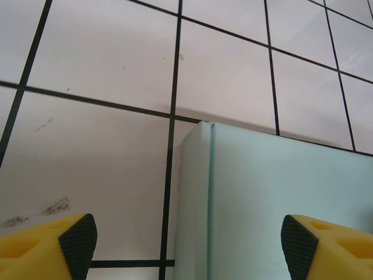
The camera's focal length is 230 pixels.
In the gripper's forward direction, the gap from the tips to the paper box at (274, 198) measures 40 millimetres.
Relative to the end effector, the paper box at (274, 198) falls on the right.
